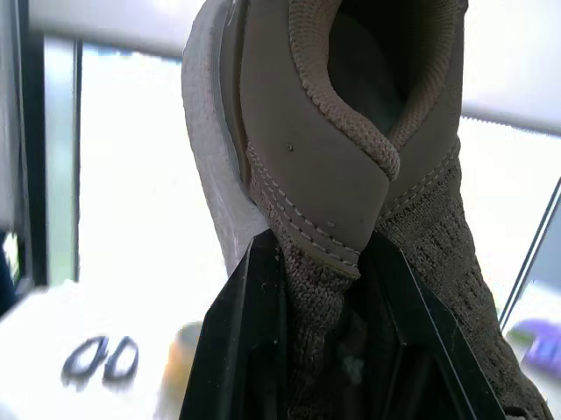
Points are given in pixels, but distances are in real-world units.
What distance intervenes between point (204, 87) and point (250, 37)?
32mm

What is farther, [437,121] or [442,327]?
[437,121]

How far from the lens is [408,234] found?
0.090 meters

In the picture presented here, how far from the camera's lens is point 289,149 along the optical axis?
0.071 m

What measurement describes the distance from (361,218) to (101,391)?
441mm

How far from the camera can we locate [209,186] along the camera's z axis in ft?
0.364

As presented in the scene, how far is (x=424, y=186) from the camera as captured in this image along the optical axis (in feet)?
0.297

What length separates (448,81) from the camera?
8.5 centimetres

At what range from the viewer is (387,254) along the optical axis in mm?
76

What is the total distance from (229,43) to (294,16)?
24 millimetres

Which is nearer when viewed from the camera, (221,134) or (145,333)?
(221,134)

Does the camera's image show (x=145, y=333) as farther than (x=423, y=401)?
Yes

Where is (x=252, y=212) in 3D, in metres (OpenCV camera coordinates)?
(-0.008, 0.000, 0.096)

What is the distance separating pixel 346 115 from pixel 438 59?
3.7 cm

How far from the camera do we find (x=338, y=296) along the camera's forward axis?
0.230ft

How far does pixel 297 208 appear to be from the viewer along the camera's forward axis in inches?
2.74

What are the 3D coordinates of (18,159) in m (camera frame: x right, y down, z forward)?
(-0.516, -0.100, 0.665)

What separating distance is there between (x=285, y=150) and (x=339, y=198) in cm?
1.5

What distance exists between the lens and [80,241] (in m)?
0.863

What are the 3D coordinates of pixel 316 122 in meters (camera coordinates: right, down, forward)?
(0.006, -0.017, 0.067)

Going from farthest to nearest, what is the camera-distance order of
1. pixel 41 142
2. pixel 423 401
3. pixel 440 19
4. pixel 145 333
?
pixel 41 142
pixel 145 333
pixel 440 19
pixel 423 401

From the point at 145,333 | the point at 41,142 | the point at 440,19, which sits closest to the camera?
the point at 440,19

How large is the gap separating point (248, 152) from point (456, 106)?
0.183 ft
